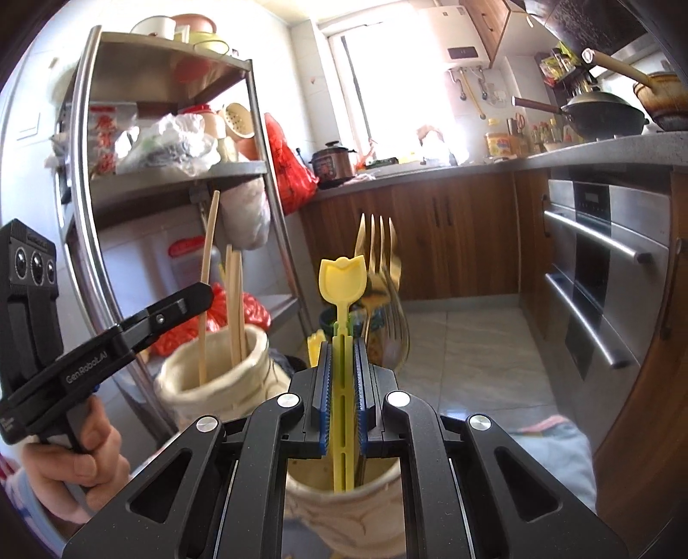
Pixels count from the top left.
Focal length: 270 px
What's the depth to the yellow tulip-topped utensil?
13.5 cm.
